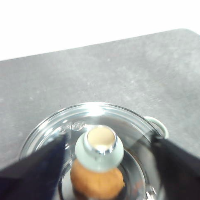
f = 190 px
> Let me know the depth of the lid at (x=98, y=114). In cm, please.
Approximately 37.0 cm.
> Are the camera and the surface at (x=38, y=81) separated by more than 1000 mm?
No
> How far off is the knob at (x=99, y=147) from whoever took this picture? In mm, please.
It's 249 mm away.
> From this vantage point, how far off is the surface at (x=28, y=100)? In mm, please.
561 mm from the camera.
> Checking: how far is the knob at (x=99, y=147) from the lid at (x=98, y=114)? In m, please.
Roughly 0.126 m.
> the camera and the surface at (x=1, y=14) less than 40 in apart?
Yes
